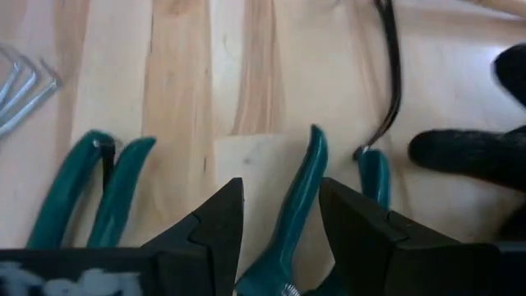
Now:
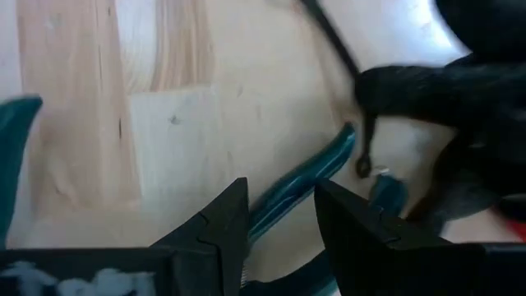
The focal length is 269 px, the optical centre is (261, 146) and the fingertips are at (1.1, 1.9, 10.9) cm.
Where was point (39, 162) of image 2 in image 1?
[147, 187]
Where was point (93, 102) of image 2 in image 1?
[188, 142]
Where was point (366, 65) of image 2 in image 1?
[423, 127]
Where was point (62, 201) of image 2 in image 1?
[156, 217]
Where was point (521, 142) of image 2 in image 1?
out of view
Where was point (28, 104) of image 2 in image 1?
[146, 143]
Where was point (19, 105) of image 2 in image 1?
[140, 144]
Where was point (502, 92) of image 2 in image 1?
out of view
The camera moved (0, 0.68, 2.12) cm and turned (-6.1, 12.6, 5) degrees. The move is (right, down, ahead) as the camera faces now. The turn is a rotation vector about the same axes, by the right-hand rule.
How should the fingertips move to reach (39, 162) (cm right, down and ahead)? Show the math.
Same point in image 1: (147, 187)
Lens distortion: small
Corrected for the turn = (147, 187) rotated by (6.1, -12.6, -5) degrees = (74, 175)
Shift in x = 74 - 39 = 35 px
Pixels from centre = 74 - 261 = -187 px
Depth = (focal length * move right - pixels from centre * move ahead) / shift = (269 * 0 - (-187) * 2.12) / 35 = (0 - (-396.44)) / 35 = 396.44 / 35 = 11.3 cm
Right of the camera: about -9.5 cm
Down from the camera: about 0.7 cm
Offset = (right, down, depth) - fingertips = (-9.5, 0.7, 11.3) - (1.1, 1.9, 10.9) = (-10.6, -1.2, 0.4) cm
Between the fingers? no
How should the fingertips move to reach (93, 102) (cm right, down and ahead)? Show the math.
Same point in image 1: (188, 142)
Lens distortion: small, but the shift is too small to rely on once the turn is undone
Estimated depth: about 12.1 cm
Right of the camera = (x - centre x) * depth / focal length = (93 - 261) * 12.1 / 269 = -7.6 cm
Down from the camera = (y - centre y) * depth / focal length = (102 - 146) * 12.1 / 269 = -2.0 cm
Offset = (right, down, depth) - fingertips = (-7.6, -2.0, 12.1) - (1.1, 1.9, 10.9) = (-8.7, -3.9, 1.2) cm
Between the fingers? no
